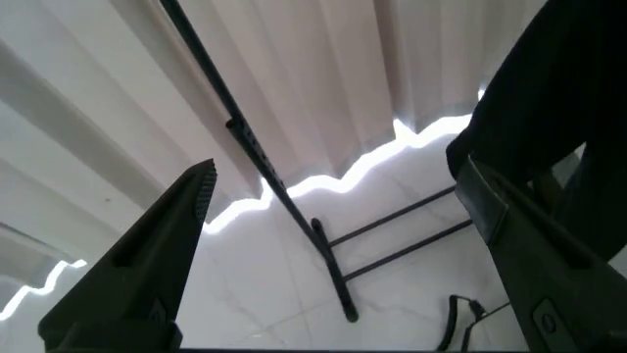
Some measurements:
- pixel (508, 331) camera depth: 67.2cm
- farther target (pixel (313, 292), pixel (25, 113)): Pixel (313, 292)
- depth to pixel (107, 180): 101.9cm
- pixel (301, 196) depth (from camera): 131.6cm
- pixel (255, 26) depth estimate: 85.0cm
- Euclidean pixel (301, 196)–pixel (313, 292): 39.5cm
